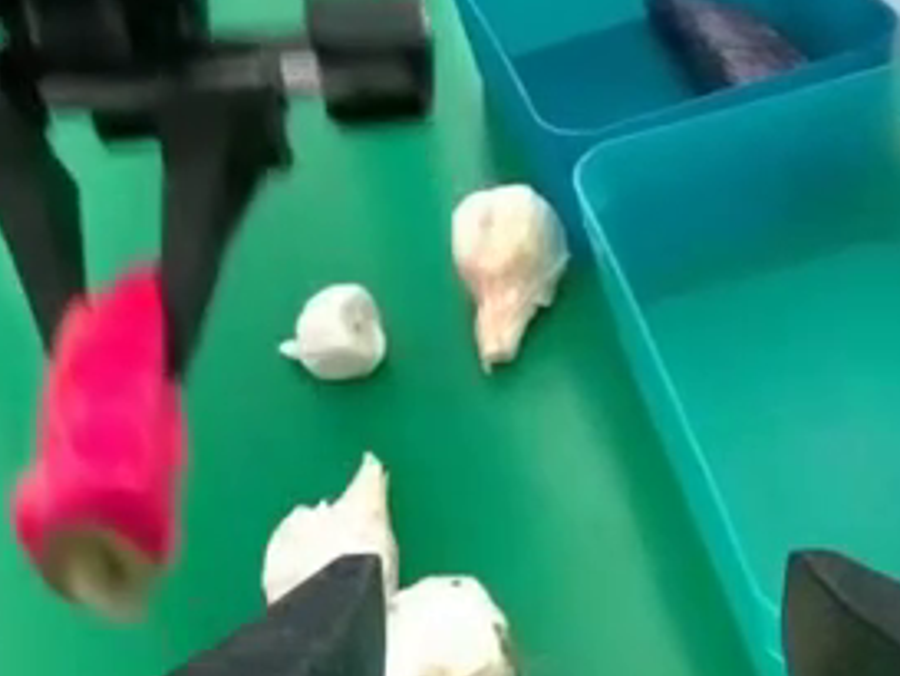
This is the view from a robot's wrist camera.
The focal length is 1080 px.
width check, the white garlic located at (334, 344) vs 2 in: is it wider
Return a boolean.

False

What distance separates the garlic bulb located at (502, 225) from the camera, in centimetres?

37.4 cm.

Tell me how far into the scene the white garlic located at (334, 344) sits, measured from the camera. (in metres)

0.375 m.

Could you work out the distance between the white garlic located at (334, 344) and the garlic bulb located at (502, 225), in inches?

2.8 in.

